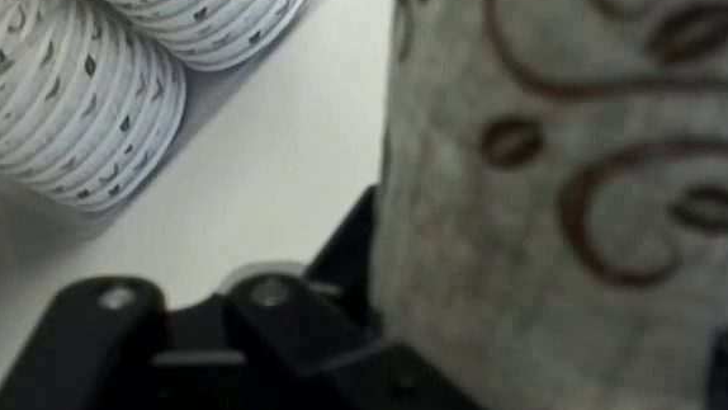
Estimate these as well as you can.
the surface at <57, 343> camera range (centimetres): 11
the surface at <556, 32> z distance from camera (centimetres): 8
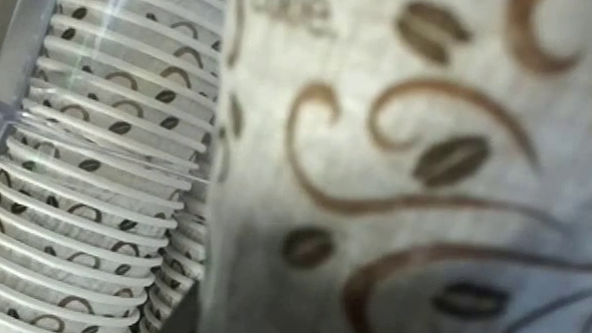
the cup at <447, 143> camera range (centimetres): 8
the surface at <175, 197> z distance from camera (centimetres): 33
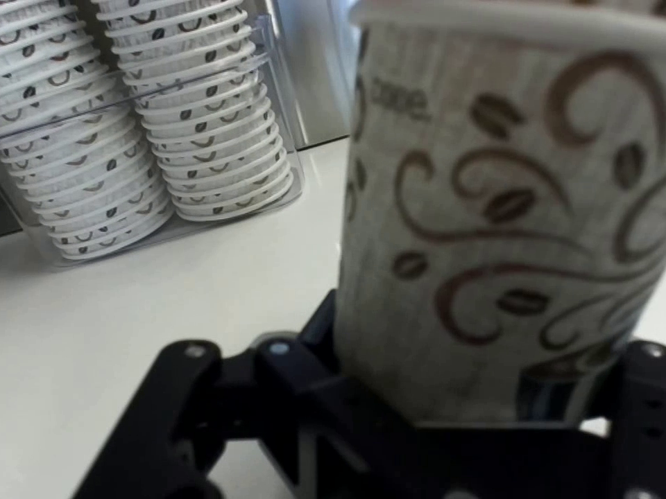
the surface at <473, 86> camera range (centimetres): 7
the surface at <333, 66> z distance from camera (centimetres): 42
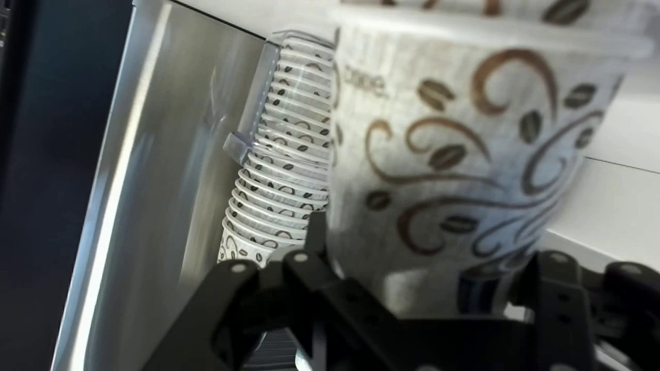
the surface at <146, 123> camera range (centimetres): 37
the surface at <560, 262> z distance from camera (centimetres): 12
